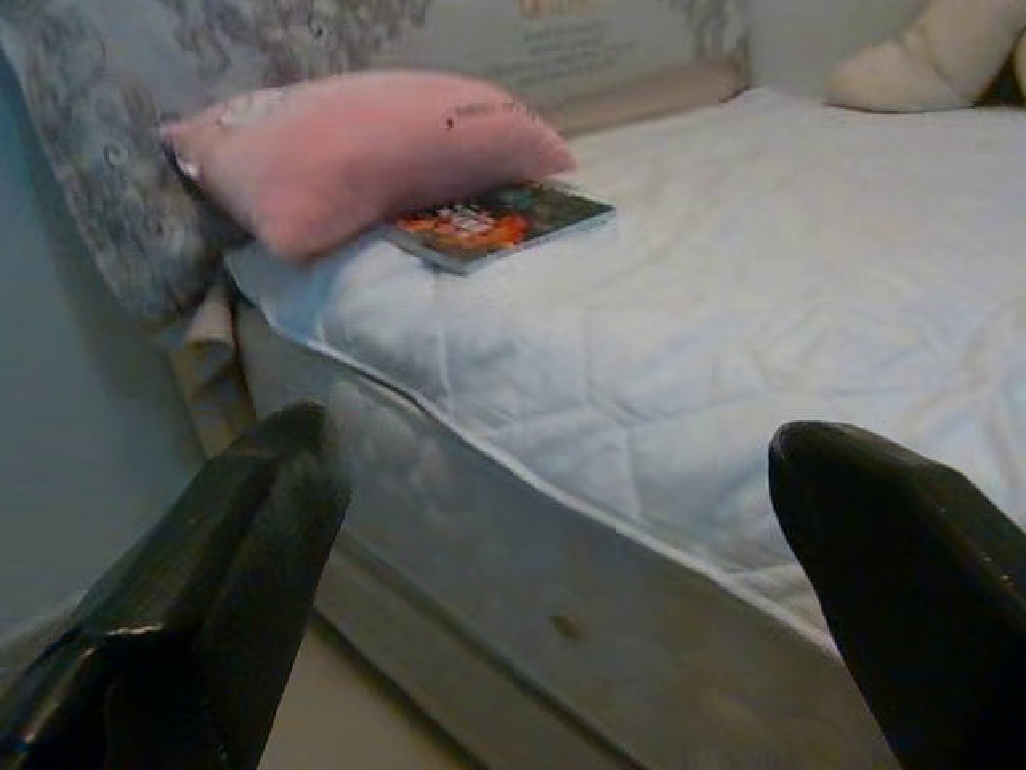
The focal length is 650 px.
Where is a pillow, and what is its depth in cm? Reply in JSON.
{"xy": [315, 161], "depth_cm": 59.9}
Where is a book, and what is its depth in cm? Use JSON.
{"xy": [460, 236], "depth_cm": 61.1}
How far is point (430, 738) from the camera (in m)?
0.80
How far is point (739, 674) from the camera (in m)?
0.37
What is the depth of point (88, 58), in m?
0.64
